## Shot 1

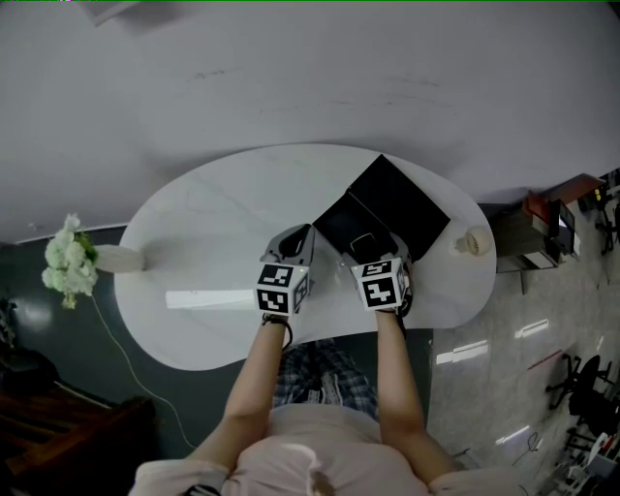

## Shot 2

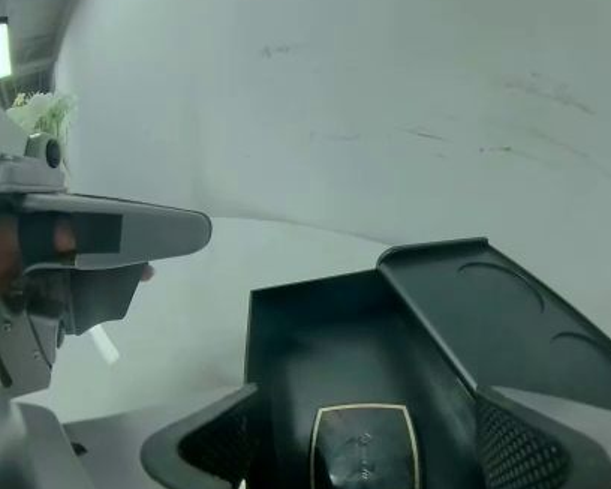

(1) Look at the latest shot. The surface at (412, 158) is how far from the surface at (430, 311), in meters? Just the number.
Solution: 0.238
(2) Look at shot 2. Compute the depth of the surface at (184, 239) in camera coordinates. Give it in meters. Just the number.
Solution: 0.132
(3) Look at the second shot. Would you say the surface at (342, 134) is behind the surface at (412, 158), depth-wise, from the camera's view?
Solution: yes
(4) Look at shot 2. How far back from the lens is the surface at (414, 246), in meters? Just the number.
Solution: 0.188
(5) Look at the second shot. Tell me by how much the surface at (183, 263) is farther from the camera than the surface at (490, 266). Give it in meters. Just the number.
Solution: 0.200
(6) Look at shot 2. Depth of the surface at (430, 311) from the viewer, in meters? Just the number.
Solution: 0.136
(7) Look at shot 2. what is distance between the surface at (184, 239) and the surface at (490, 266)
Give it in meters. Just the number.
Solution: 0.247
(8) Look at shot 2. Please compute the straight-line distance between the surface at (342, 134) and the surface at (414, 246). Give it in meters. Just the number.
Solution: 0.235
